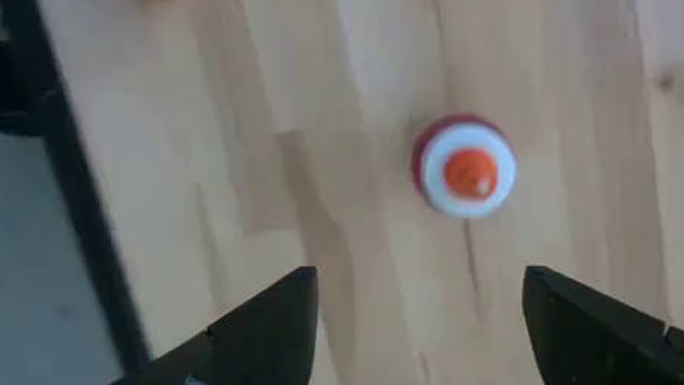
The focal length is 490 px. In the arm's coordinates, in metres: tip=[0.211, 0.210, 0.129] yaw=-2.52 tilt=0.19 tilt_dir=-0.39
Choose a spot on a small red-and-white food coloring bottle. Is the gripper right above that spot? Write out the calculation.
Small red-and-white food coloring bottle: at (463, 167)
Spot straight below the gripper: (436, 193)
Offset right in the image: about 0.007 m
Offset up in the image: about 0.024 m
Image right, in the arm's axes = (cos(yaw), sin(yaw)) = (cos(-2.52), sin(-2.52)) = (-0.813, -0.582)
Image up, in the arm's axes = (-sin(yaw), cos(yaw)) = (0.582, -0.813)
Move = offset right * image right + offset up * image up = 0.007 * (-0.813, -0.582) + 0.024 * (0.582, -0.813) = (0.008, -0.024) m
Target = tip + move = (0.211, 0.210) + (0.008, -0.024) = (0.219, 0.186) m
Length of the move = sqrt(0.008^2 + (-0.024)^2) = 0.025 m
Lined up (within 0.02 m)? 0.025 >= 0.02, so no
